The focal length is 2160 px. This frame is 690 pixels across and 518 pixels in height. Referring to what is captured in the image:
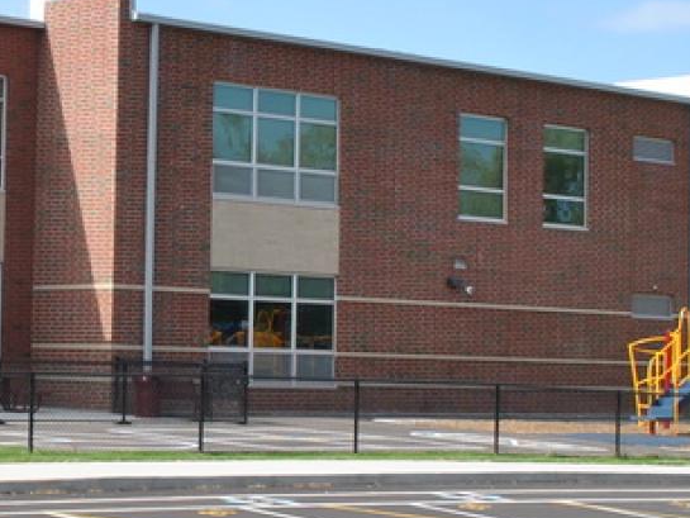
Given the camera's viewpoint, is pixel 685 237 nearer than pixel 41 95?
No

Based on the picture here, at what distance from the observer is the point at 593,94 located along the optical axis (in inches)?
1899

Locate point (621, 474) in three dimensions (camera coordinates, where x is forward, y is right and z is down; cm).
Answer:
(2750, 336, 265)

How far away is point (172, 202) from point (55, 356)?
3.66 meters

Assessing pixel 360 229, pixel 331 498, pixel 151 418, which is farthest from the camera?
pixel 360 229

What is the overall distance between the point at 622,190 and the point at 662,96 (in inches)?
97.1

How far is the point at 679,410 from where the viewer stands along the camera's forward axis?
45337 millimetres

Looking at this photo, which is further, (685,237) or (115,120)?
(685,237)

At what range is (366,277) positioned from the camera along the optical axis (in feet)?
144

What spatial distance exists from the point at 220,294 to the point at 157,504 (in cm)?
2016

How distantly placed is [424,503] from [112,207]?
17.4 m

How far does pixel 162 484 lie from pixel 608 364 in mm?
25995

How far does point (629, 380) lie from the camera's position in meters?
49.4

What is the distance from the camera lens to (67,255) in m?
40.3

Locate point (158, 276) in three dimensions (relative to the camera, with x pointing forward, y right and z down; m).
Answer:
(40.35, -3.46, 0.34)

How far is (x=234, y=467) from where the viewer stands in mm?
25203

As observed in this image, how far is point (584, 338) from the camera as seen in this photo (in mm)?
48044

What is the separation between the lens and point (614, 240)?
48.7m

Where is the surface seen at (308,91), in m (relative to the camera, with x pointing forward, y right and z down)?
(42.91, -0.72, -3.30)

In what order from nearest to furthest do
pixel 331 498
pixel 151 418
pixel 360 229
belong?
pixel 331 498, pixel 151 418, pixel 360 229

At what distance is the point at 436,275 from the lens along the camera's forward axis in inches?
1774

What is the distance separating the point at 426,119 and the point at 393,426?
9.52 metres
